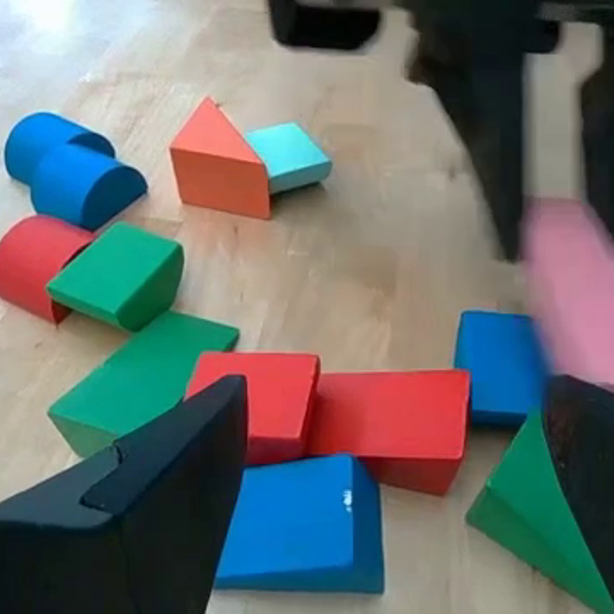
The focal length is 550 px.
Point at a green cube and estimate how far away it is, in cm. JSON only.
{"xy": [118, 283], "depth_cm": 18.5}
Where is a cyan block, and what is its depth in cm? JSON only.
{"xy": [292, 156], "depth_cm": 24.0}
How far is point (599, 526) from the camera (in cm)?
8.6
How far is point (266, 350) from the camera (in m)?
0.196
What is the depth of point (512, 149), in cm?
16.1
